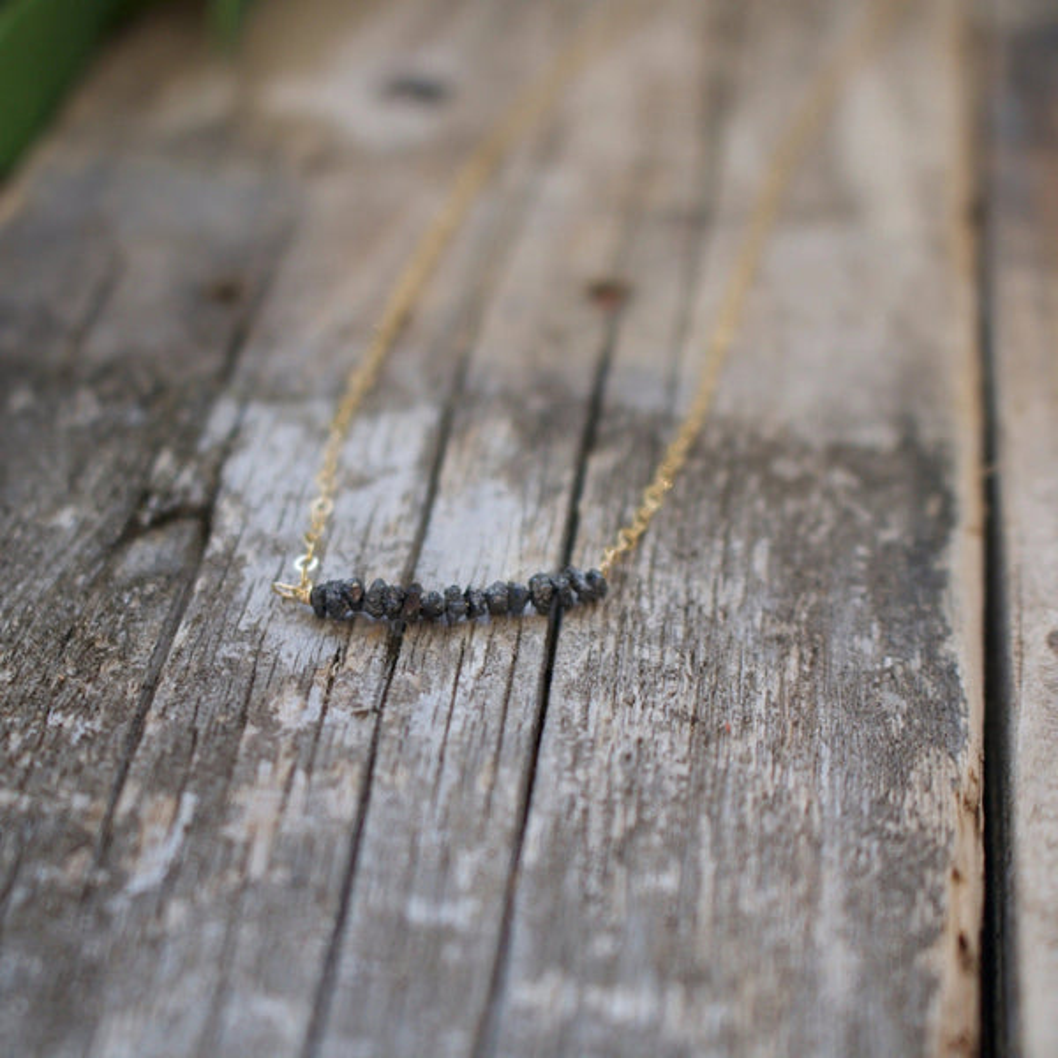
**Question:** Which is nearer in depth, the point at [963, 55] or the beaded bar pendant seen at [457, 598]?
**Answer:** beaded bar pendant seen at [457, 598]

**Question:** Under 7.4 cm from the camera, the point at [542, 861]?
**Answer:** no

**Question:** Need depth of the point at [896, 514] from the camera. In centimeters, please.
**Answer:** 18.0

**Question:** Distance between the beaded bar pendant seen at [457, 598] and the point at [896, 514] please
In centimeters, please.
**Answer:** 4.8

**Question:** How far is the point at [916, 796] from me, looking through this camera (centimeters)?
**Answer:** 15.7

